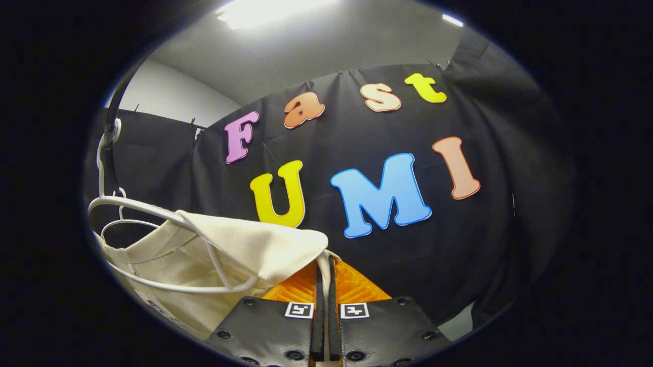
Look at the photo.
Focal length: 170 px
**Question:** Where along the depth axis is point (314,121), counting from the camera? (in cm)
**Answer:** 71.0 centimeters

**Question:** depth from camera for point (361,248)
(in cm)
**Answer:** 51.9 centimeters

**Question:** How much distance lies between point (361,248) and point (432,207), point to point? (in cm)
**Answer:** 30.7 centimeters

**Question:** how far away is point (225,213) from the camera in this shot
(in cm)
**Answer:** 68.3 centimeters

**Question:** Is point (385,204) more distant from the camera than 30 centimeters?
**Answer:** Yes

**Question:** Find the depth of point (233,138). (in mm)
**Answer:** 817 millimeters

